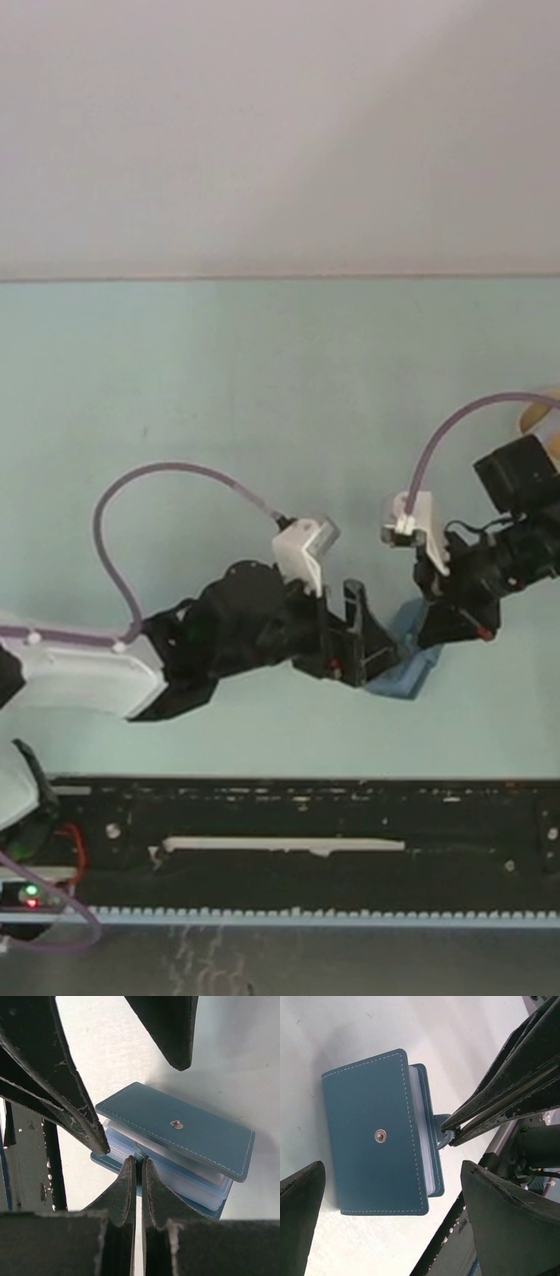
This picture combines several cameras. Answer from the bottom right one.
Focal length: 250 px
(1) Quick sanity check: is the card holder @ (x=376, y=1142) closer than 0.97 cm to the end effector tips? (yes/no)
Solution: No
